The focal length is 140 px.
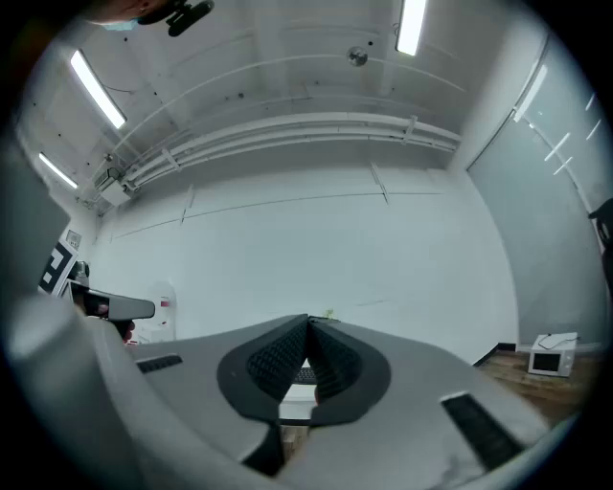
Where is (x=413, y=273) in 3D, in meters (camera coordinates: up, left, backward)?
(-0.294, -1.033, -1.182)

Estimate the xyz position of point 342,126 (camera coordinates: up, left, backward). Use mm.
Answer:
(1352, -432, -1392)

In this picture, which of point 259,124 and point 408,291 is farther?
point 259,124

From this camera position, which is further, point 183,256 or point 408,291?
point 183,256

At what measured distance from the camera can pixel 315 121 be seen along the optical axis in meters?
1.325

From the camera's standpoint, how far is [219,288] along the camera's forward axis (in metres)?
1.285

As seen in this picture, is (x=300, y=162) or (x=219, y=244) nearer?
(x=219, y=244)

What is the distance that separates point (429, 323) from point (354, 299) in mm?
782

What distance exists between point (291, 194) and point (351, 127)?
3.538 ft

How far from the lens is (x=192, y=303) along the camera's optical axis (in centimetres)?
124.0

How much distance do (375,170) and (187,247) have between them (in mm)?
2621

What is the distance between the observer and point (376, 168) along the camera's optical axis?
1.697 meters

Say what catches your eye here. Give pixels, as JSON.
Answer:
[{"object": "keyboard", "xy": [304, 376]}]

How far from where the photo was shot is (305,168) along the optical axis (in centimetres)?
184.7

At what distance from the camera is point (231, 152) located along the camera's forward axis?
5.090 ft

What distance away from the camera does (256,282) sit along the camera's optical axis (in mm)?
1283

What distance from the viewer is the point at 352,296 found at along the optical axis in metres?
1.164

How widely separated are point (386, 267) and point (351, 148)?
73.53 inches
